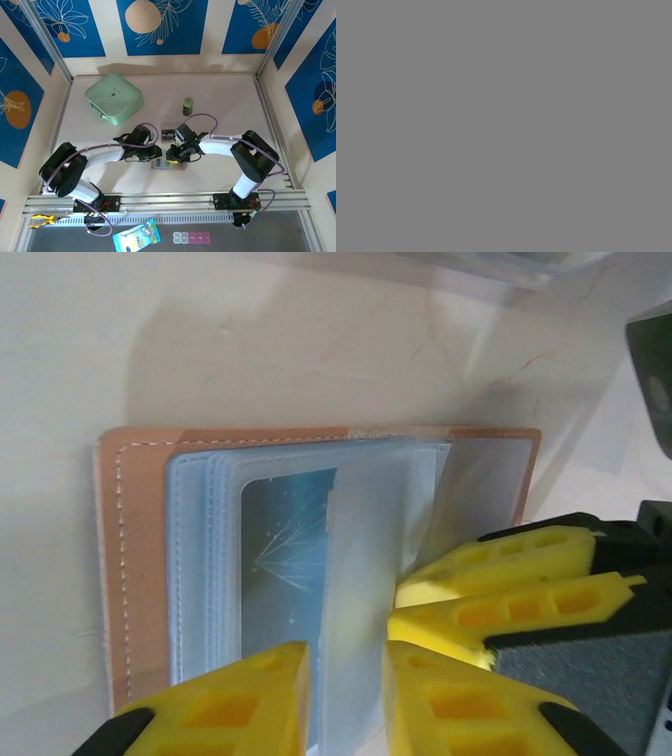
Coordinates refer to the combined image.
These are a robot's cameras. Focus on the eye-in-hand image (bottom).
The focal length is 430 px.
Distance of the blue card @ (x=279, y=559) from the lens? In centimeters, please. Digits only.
10.1
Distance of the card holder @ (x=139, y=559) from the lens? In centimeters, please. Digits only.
8.4
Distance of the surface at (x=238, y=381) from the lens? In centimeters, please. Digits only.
9.2
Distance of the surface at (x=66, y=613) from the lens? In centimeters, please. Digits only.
8.4
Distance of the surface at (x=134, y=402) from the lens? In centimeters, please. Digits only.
8.0
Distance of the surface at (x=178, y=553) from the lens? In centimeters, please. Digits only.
8.7
